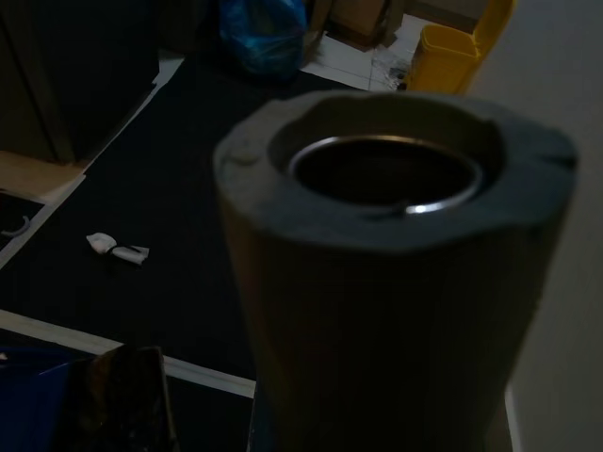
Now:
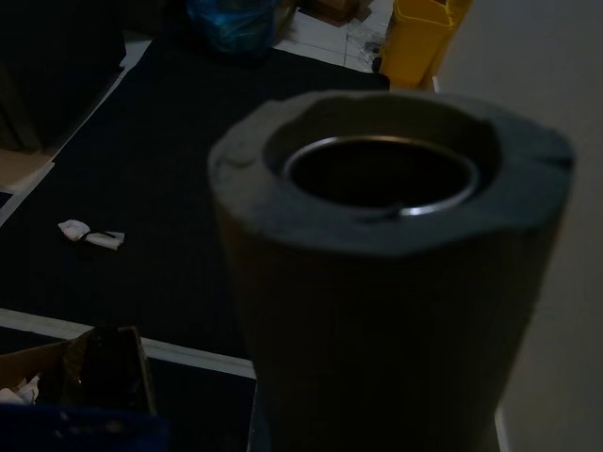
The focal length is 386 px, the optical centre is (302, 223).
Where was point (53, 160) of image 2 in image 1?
[84, 172]
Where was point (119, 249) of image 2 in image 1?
[143, 263]
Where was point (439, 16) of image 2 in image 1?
[466, 46]
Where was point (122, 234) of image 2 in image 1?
[146, 249]
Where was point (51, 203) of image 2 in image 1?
[80, 215]
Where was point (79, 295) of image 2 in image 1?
[102, 308]
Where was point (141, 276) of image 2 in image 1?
[163, 292]
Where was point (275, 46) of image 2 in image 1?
[302, 69]
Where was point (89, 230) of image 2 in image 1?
[115, 243]
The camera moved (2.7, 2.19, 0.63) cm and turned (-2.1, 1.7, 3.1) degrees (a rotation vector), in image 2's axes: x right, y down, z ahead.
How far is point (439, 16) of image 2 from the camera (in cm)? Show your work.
Same point in image 1: (466, 46)
Lens distortion: small
Without the rotation = (466, 46) rotated by (2.1, -1.7, -3.1) degrees = (445, 22)
Disparity in x = 445 − 439 = 6 px, too small to triangulate
Estimated depth ≈ 147.6 cm
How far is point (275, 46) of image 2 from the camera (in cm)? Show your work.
Same point in image 1: (302, 69)
Lens distortion: small
Without the rotation = (302, 69) rotated by (2.1, -1.7, -3.1) degrees = (282, 53)
Disparity in x = 282 − 275 = 7 px, too small to triangulate
Estimated depth ≈ 155.5 cm
